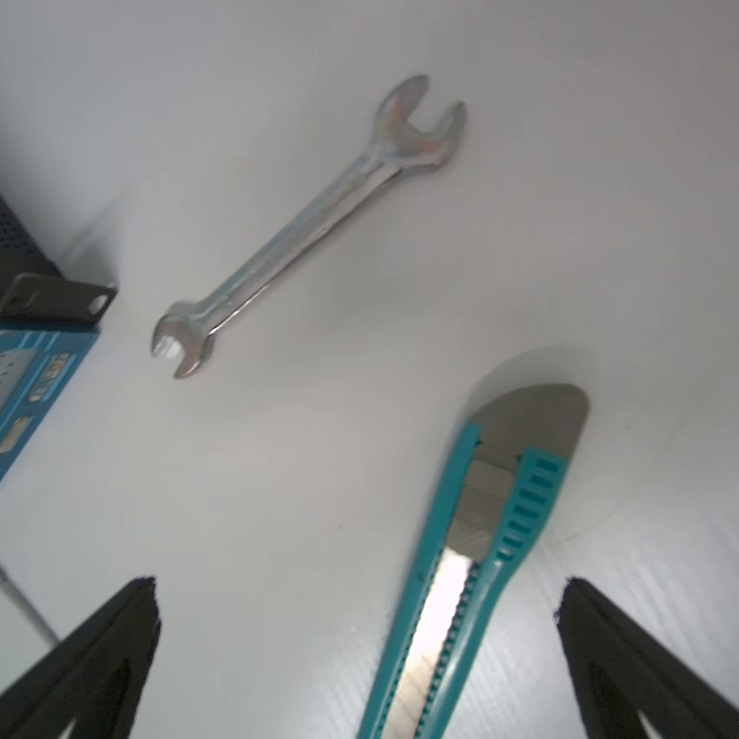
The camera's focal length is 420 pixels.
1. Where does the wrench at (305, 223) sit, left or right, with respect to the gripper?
left
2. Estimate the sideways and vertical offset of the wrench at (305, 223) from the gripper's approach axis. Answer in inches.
left by 0.9 / up by 2.4
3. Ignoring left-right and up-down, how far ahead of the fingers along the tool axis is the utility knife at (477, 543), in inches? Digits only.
1.3
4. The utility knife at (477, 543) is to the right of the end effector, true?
yep
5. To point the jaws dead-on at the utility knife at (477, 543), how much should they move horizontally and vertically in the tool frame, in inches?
right by 1.5 / down by 0.8
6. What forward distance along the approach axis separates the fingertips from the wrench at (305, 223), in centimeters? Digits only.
10.7
